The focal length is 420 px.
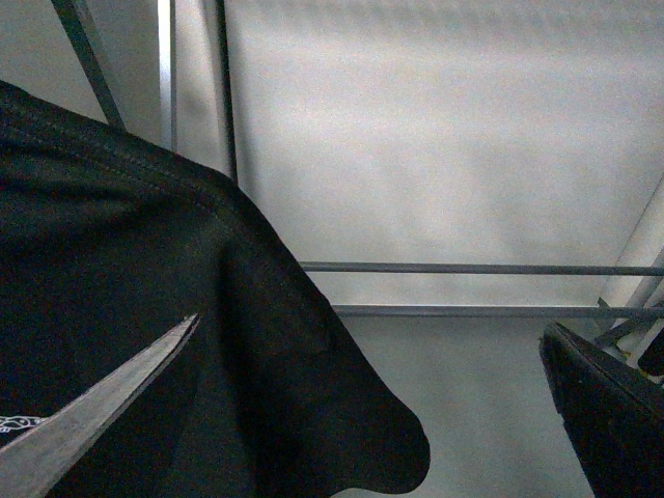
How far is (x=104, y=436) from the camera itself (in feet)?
0.20

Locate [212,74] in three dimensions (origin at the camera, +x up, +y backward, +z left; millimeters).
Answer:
(430, -980, 284)

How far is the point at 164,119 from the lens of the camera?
88.7 centimetres

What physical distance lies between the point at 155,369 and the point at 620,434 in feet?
0.28

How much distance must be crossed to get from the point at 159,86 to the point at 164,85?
0.02 metres

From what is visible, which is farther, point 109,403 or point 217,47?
point 217,47

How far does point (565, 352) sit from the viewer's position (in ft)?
0.29

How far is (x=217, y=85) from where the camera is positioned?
100.7 cm

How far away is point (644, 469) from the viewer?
2.81 inches

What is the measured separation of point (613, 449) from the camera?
7.6 cm

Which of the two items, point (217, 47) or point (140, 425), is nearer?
point (140, 425)

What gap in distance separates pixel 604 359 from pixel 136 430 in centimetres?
8.8

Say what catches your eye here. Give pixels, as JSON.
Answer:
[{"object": "black clothes", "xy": [157, 311]}]

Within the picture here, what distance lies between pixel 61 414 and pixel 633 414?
95 mm

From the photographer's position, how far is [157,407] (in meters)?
0.07

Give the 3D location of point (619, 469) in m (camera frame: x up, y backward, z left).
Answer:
(-0.039, -0.075, -0.053)

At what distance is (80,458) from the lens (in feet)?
0.19
